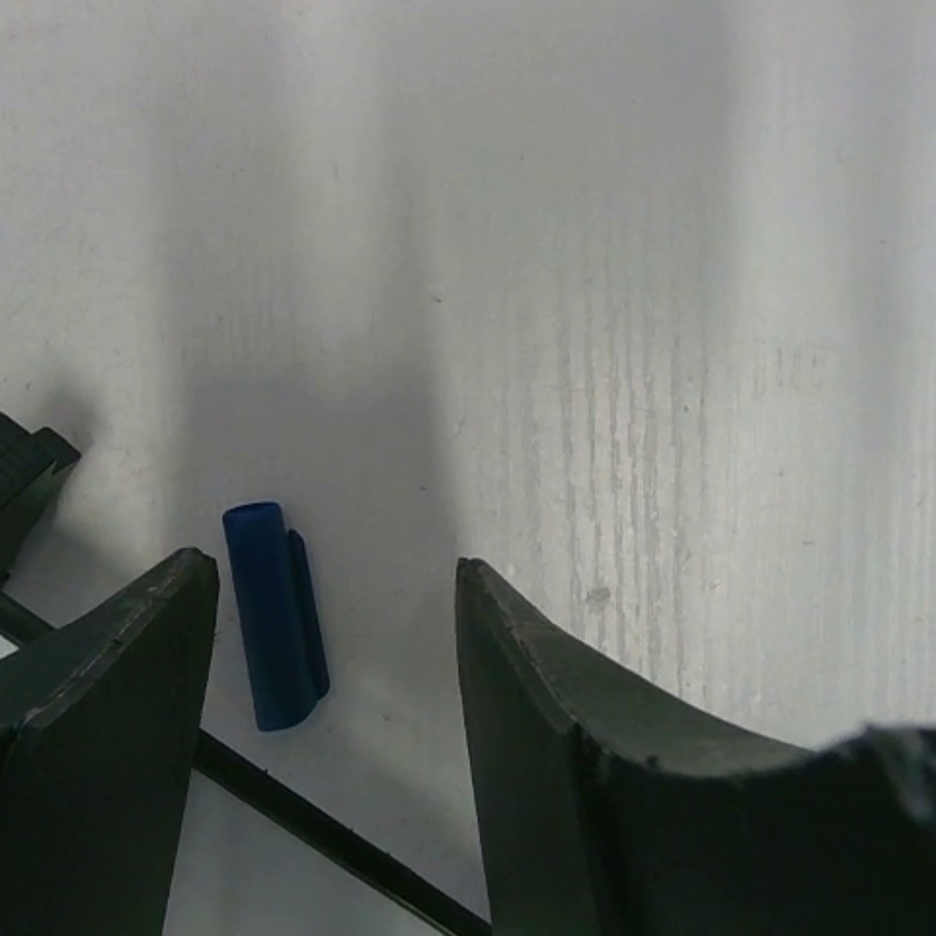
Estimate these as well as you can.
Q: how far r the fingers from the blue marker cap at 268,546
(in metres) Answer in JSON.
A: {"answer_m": 0.014}
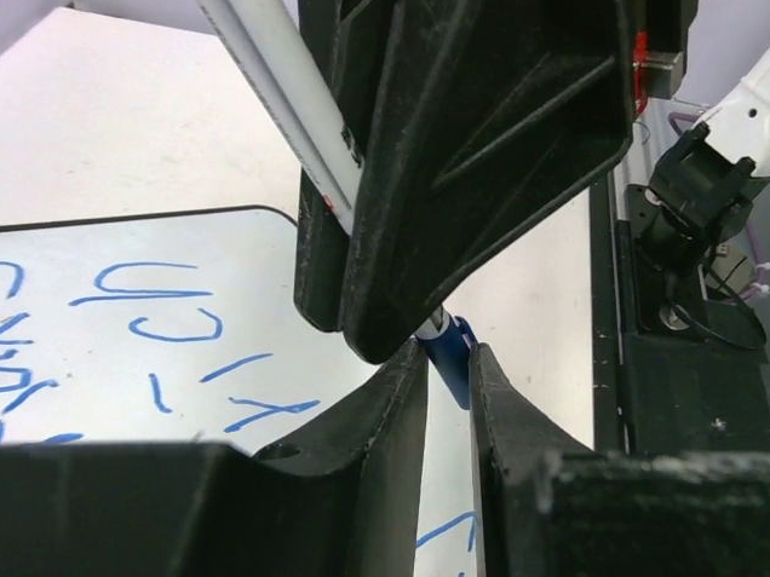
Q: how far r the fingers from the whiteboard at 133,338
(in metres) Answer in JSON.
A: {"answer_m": 0.233}
